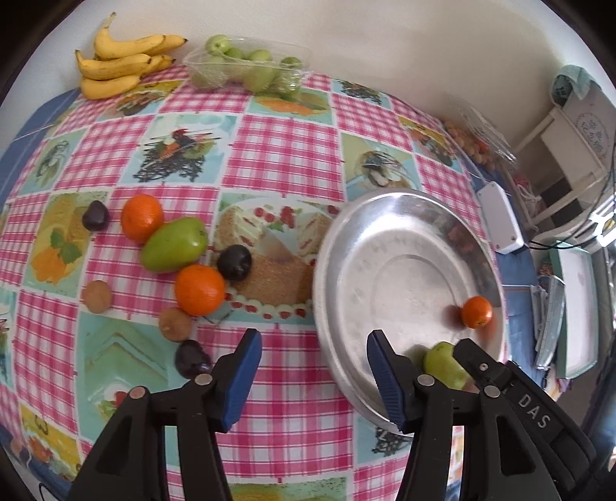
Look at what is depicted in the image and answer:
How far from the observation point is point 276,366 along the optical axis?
0.168 meters

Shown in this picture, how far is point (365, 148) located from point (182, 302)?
277mm

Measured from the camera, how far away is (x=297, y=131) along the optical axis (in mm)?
256

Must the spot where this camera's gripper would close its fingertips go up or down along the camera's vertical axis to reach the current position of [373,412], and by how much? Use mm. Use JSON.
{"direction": "down", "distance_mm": 64}

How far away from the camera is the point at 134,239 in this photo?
14.8 centimetres

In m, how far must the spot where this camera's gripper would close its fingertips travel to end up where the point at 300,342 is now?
0.053

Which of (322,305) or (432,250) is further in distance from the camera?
(432,250)

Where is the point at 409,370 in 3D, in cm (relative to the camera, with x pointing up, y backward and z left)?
(-3.8, -8.0, -3.8)

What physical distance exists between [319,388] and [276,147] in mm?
246

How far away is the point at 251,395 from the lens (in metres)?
0.156

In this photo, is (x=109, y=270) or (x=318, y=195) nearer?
(x=109, y=270)

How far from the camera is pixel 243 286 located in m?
0.182

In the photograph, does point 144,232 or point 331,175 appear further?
point 331,175

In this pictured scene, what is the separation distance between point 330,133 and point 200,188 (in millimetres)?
179

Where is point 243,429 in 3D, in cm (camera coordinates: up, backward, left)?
(-11.8, -14.3, 5.1)

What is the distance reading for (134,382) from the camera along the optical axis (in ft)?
0.428

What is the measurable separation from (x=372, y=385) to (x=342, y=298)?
0.080 m

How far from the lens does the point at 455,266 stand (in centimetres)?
24.9

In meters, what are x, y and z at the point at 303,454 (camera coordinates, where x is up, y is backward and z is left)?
(-0.145, -0.146, 0.007)

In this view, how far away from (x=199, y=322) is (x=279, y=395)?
82mm

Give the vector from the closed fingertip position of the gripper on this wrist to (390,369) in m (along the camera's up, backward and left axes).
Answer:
(-0.003, 0.047, -0.031)

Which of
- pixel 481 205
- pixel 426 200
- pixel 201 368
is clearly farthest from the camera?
pixel 481 205

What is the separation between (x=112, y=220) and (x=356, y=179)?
265mm

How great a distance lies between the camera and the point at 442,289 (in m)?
0.235

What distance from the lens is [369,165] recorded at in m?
0.267

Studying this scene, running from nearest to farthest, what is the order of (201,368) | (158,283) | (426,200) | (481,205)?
(201,368)
(158,283)
(426,200)
(481,205)

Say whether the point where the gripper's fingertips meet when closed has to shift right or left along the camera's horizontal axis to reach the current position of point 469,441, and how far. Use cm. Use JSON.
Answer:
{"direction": "right", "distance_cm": 5.4}
